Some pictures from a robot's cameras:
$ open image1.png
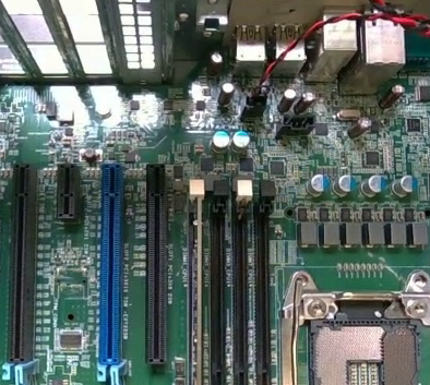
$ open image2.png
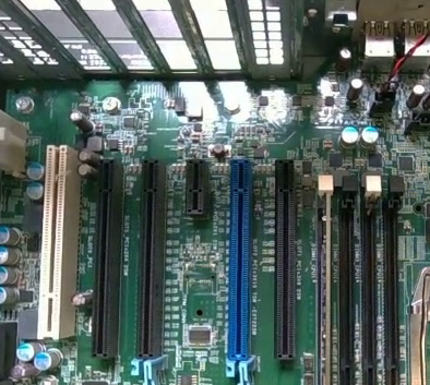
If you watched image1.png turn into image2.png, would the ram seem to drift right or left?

Right

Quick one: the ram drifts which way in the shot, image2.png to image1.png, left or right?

Left

